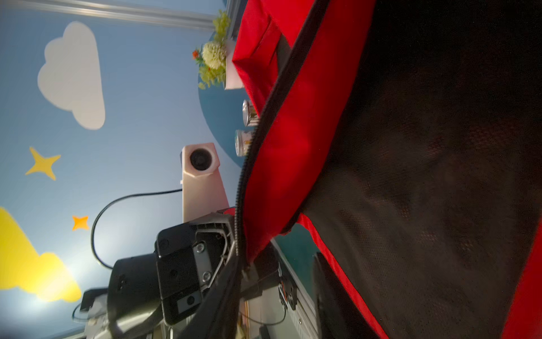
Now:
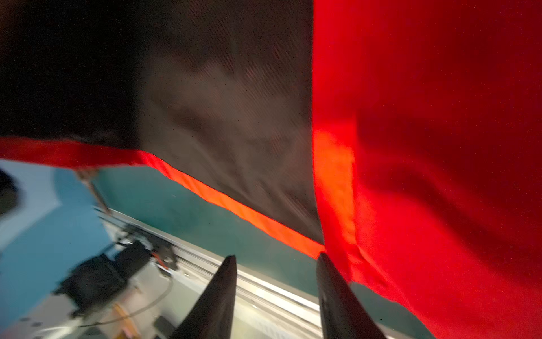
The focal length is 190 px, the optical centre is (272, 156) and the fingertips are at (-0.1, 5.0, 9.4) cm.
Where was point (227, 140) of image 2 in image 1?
[378, 258]
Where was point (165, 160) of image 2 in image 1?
[318, 231]
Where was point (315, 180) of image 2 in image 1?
out of view
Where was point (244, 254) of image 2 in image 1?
out of view
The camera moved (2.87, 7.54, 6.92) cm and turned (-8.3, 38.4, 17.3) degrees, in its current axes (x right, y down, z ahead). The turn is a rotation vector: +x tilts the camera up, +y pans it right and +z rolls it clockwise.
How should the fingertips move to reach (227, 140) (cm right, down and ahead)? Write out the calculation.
Same point in image 1: (378, 258)
Lens distortion: small, but non-square pixels can throw off triangulation
Depth by eye: about 19.1 cm
Right of the camera = (x - centre x) * depth / focal length = (227 - 272) * 19.1 / 190 = -4.5 cm
Down from the camera = (y - centre y) * depth / focal length = (140 - 156) * 19.1 / 190 = -1.6 cm
From the fingertips = (right, down, depth) - fingertips = (-4.5, -1.6, 19.1) - (-0.1, 5.0, 9.4) = (-4.4, -6.6, 9.7) cm
Between the fingers? no
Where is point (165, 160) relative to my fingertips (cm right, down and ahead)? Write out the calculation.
Same point in image 1: (318, 231)
Lens distortion: small, but non-square pixels can throw off triangulation
Depth by eye: about 27.8 cm
Right of the camera = (x - centre x) * depth / focal length = (165 - 272) * 27.8 / 190 = -15.7 cm
Down from the camera = (y - centre y) * depth / focal length = (160 - 156) * 27.8 / 190 = 0.6 cm
From the fingertips = (right, down, depth) - fingertips = (-15.7, 0.6, 27.8) - (-0.1, 5.0, 9.4) = (-15.6, -4.4, 18.4) cm
Between the fingers? no
